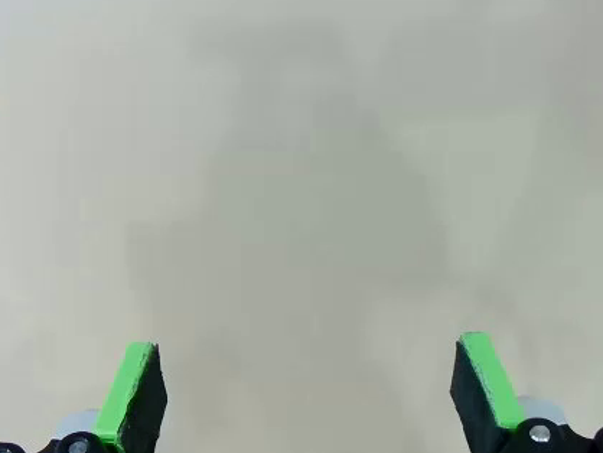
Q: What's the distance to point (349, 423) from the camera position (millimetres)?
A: 247 millimetres.
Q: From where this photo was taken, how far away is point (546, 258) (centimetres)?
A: 24.1 centimetres.
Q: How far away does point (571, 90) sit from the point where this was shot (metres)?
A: 0.246 metres.
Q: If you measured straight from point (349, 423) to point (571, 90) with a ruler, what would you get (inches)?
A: 8.1 inches.
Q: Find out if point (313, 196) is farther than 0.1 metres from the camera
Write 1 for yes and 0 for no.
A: 1
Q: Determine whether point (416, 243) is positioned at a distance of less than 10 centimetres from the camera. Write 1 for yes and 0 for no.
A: 0
